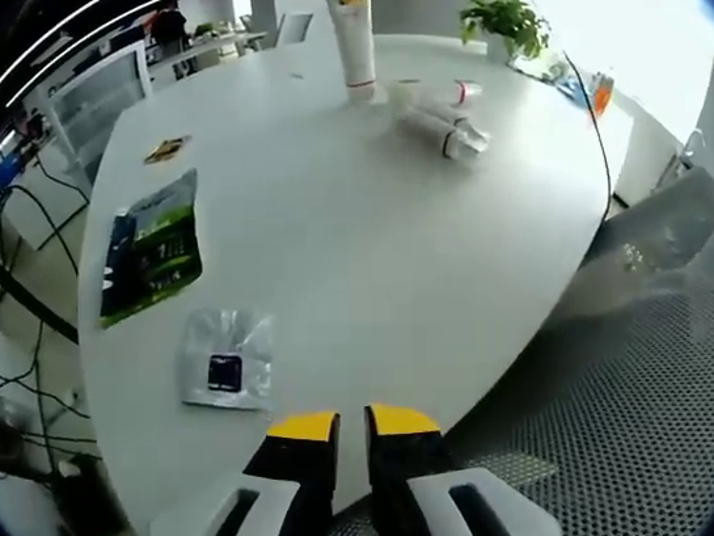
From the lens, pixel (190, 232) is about 8 inches away.
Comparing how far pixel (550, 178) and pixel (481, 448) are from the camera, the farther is pixel (550, 178).
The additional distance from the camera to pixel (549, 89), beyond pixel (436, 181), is 14 inches.
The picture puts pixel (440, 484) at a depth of 2 inches.
